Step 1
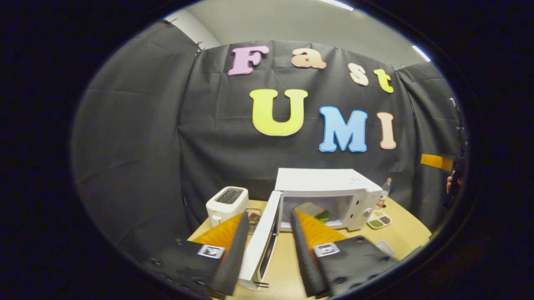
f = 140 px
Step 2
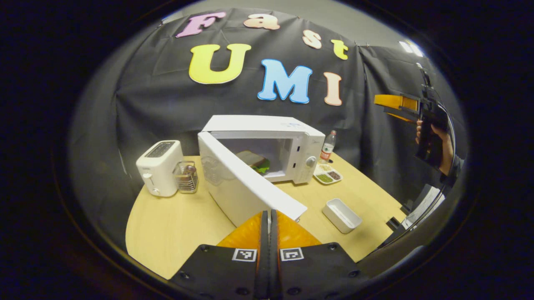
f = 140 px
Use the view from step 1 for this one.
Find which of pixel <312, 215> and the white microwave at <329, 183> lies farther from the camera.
That's pixel <312, 215>.
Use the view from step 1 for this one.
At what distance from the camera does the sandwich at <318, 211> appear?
Roughly 56.1 centimeters from the viewpoint.
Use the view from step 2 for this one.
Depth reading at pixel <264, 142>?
Pixel <264, 142> sits about 67.2 centimeters away.
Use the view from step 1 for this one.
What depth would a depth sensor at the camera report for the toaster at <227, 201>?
Maybe 49.6 centimeters.
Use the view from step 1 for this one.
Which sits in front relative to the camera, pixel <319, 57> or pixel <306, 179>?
Pixel <306, 179> is closer to the camera.
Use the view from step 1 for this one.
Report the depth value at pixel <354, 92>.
Approximately 69.2 centimeters.
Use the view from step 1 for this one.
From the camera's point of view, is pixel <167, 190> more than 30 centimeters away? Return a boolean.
True
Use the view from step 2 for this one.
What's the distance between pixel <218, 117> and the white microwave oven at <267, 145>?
29.2 centimeters or so.
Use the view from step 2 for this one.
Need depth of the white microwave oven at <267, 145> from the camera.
The camera is 68.1 centimeters from the white microwave oven at <267, 145>.
